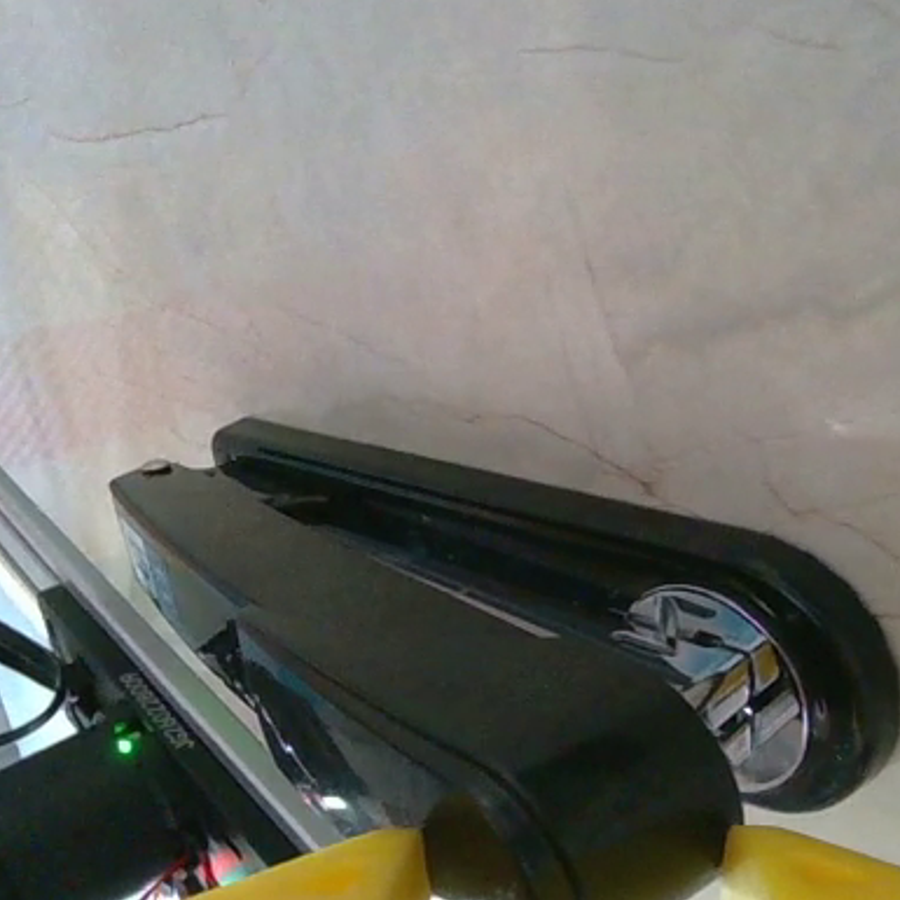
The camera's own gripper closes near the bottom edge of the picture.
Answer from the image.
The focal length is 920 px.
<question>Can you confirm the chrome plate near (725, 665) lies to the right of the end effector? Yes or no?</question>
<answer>yes</answer>
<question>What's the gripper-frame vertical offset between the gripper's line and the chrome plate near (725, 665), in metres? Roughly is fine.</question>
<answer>up 0.01</answer>
